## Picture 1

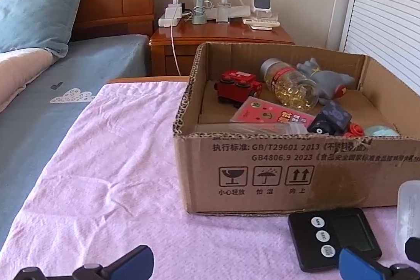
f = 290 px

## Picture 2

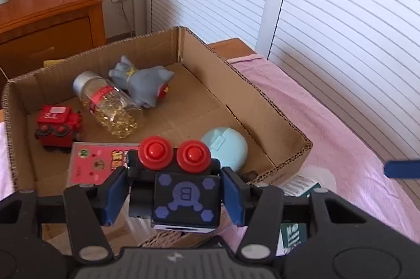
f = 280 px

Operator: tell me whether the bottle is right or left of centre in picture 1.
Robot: right
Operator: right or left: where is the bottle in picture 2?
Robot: left
